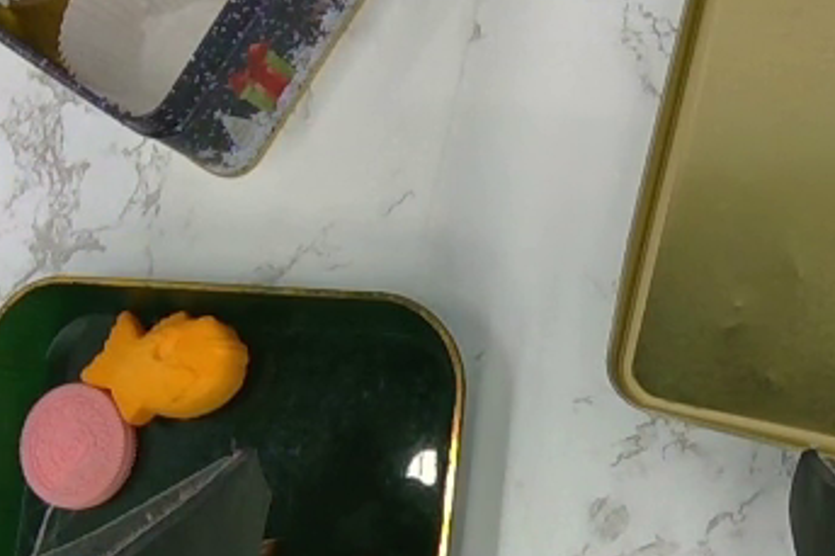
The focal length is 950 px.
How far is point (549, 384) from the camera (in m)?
0.307
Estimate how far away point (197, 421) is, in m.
0.332
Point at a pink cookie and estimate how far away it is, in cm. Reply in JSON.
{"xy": [78, 440], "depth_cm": 33.4}
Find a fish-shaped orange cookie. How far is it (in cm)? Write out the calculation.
Position in the image: (185, 367)
Edge pixels: (165, 319), (165, 416)
Apparent size = 416 - 319 = 97 px
Physical size ≈ 3.4 cm
Distance = focal length * physical size / apparent size = 950 * 3.4 / 97 = 33.3 cm
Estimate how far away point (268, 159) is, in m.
0.345
